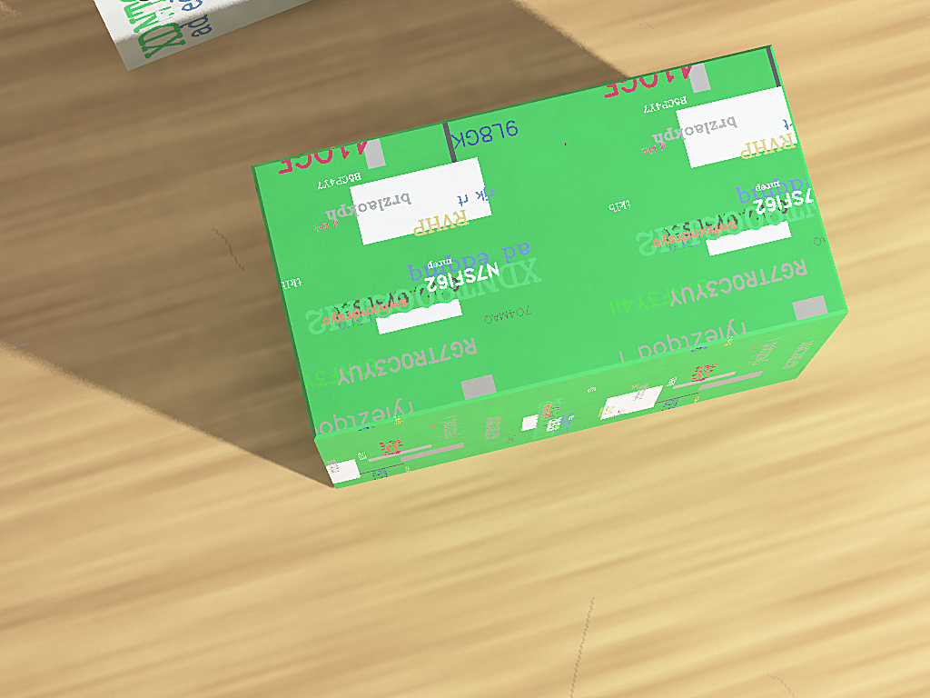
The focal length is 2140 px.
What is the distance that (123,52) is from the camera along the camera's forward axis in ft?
1.778

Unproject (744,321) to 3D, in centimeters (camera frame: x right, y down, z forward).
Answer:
(6.0, -0.6, 46.3)

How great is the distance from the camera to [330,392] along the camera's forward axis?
46.0 centimetres

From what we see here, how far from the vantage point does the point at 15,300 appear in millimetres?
544

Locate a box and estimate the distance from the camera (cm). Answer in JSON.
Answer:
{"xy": [549, 265], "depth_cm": 46.5}

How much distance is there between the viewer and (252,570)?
530 mm

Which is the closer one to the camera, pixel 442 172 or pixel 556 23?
pixel 442 172

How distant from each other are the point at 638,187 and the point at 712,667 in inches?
5.05

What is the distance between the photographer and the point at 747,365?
0.501 meters

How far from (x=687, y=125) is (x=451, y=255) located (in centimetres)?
6.0

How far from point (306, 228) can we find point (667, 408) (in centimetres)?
11.6

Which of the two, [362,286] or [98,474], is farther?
[98,474]

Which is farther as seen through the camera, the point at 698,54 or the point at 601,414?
the point at 698,54

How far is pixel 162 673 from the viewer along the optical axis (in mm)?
524

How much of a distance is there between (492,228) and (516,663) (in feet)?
0.389

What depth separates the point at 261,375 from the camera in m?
0.539

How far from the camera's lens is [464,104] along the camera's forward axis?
0.554 m

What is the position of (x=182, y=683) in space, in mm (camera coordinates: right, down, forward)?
(-69, 82, 524)
